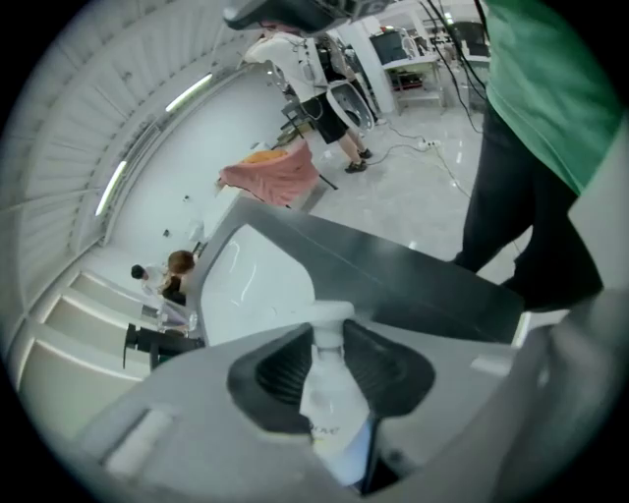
Q1. Compared to the spot at pixel (210,247), how much farther from the lens is the spot at pixel (420,133)?
A: 80 cm
B: 52 cm
A1. A

Q2. Between the spot at pixel (427,226) and the spot at pixel (242,149), which is further from where the shot was taken?
A: the spot at pixel (242,149)
B: the spot at pixel (427,226)
A2. A

Q3. Tell which is farther away: the spot at pixel (283,124) or the spot at pixel (257,123).
A: the spot at pixel (257,123)
B: the spot at pixel (283,124)
A3. B

Q4. Could you check if the spot at pixel (360,300) is closer to the camera than 23 cm?
A: Yes
B: No
A4. A

Q5. Measure the spot at pixel (420,133) to the spot at pixel (242,149), straight line.
A: 219 cm
B: 437 cm
A5. B

